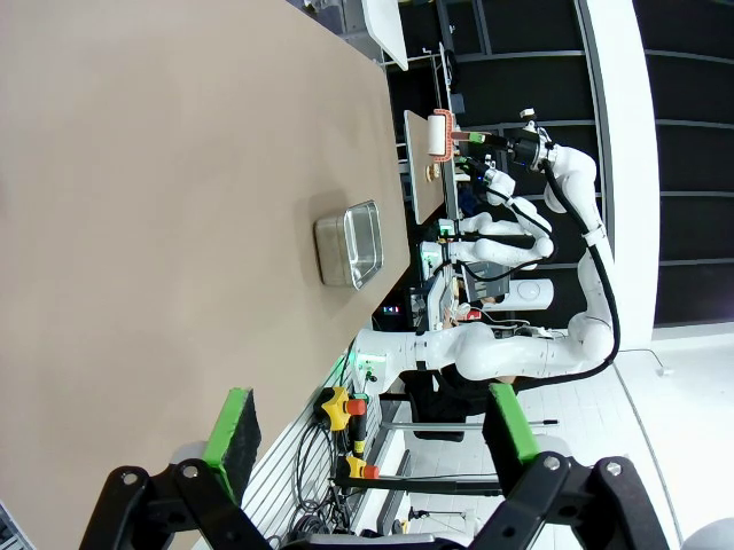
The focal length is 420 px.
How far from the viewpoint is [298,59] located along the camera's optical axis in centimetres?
58.5

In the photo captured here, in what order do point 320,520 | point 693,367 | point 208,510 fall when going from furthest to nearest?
point 693,367 > point 320,520 > point 208,510

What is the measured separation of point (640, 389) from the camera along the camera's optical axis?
3.154 m

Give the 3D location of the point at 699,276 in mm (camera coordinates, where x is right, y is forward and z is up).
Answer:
(3820, 3694, 59)

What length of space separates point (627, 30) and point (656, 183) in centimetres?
169.4

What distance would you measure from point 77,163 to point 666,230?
4941mm

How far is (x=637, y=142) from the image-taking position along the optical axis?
11.481 feet

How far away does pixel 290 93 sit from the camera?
1.832 feet

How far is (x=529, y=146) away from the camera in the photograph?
3.133ft

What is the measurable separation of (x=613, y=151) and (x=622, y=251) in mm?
1047

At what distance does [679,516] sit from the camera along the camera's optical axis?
68.45 inches

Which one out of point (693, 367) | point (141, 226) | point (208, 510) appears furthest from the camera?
point (693, 367)

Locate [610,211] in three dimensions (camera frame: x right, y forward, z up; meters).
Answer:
(2.557, 3.794, 0.737)

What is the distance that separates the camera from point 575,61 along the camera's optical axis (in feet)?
12.214

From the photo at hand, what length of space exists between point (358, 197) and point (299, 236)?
0.282 metres

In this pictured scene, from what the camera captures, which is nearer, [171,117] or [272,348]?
[171,117]

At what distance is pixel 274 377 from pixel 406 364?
710 mm

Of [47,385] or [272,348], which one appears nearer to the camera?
[47,385]

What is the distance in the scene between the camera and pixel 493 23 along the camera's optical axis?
3.917m

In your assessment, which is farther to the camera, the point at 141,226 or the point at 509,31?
the point at 509,31

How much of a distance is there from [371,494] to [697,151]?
4706 mm

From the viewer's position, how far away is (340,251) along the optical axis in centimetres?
60.6

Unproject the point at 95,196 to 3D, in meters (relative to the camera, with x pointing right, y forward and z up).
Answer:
(-0.198, 0.257, 0.063)
